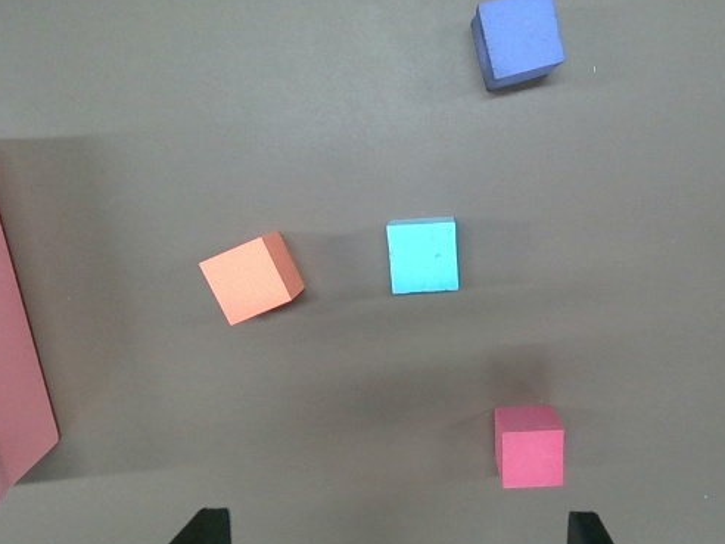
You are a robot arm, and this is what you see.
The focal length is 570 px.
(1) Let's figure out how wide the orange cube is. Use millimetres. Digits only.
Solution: 77
